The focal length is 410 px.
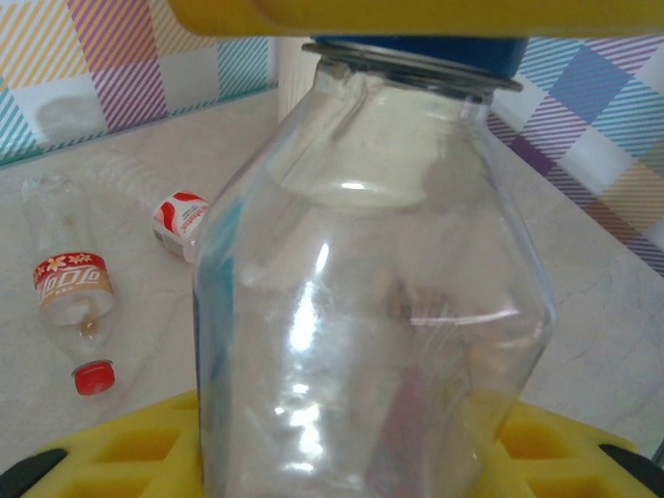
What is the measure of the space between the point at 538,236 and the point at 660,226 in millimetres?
216

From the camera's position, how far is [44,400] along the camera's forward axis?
1.191 ft

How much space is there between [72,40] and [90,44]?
0.064 ft

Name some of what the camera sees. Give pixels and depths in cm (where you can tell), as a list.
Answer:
- gold-label bottle (73,296): 36.2 cm
- blue-capped bottle (363,311)

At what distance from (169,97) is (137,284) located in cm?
30.5

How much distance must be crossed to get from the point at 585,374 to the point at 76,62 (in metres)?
0.714

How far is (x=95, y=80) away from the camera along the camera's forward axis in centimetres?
51.3

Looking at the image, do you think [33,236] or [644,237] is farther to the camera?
[644,237]

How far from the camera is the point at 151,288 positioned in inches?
17.38

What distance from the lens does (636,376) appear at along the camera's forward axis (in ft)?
1.613

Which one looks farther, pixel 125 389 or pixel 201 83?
pixel 201 83

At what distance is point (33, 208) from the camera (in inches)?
16.26

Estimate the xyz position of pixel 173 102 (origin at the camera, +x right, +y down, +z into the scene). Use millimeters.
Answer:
(-227, -221, 605)

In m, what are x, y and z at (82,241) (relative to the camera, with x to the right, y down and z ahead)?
(-0.265, -0.010, 0.440)

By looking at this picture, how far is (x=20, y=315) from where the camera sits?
15.76 inches

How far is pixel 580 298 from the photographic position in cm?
54.5

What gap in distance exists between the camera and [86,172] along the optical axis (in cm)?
51.2

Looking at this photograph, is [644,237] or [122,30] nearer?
[122,30]
